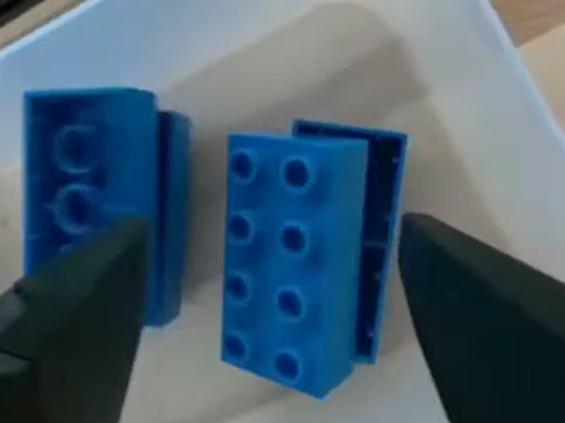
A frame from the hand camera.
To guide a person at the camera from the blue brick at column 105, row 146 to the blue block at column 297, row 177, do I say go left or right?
right
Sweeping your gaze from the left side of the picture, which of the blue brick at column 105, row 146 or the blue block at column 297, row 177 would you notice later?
the blue block
